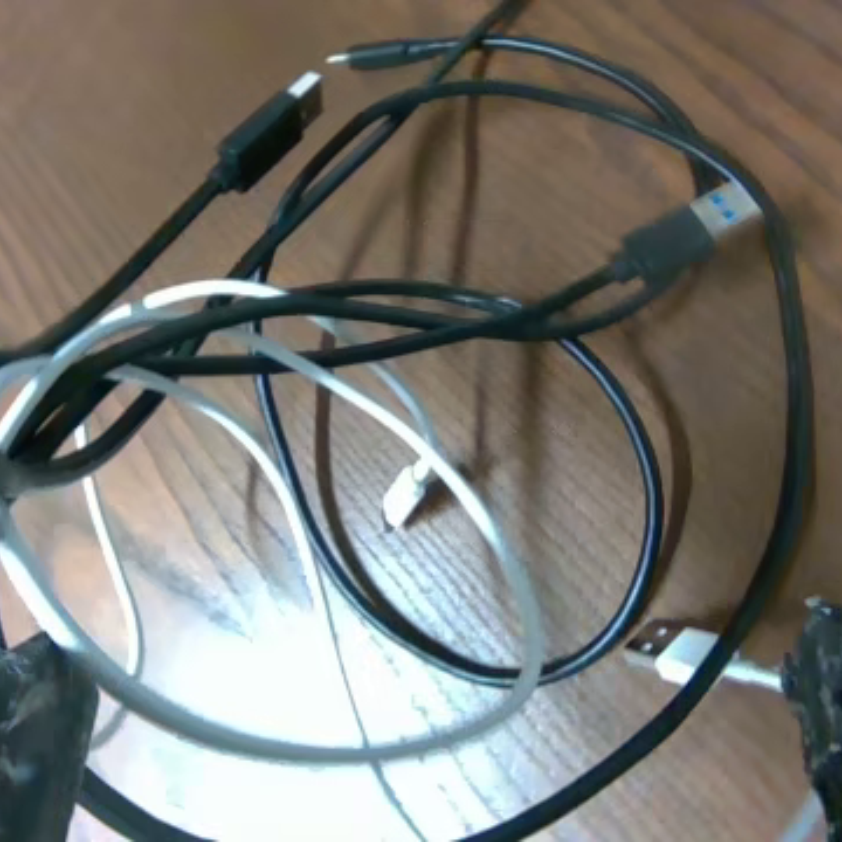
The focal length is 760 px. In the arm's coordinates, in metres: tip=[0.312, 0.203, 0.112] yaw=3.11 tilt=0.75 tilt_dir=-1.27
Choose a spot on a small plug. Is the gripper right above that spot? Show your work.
Small plug: at (670, 646)
Going straight down, the gripper lands at: (550, 660)
Offset right in the picture ≈ 0.031 m
Offset up in the picture ≈ 0.004 m
Picture right, in the arm's axes = (cos(yaw), sin(yaw)) = (cos(3.11), sin(3.11)) = (-1.000, 0.032)
Picture up, in the arm's axes = (-sin(yaw), cos(yaw)) = (-0.032, -1.000)
Move = offset right · picture right + offset up · picture up = 0.031 · (-1.000, 0.032) + 0.004 · (-0.032, -1.000) = (-0.031, -0.003) m
New position = tip + move = (0.312, 0.203) + (-0.031, -0.003) = (0.281, 0.200) m
Length of the move = √((-0.031)² + (-0.003)²) = 0.031 m
Lined up (within 0.02 m)? 0.031 ≥ 0.02, so no
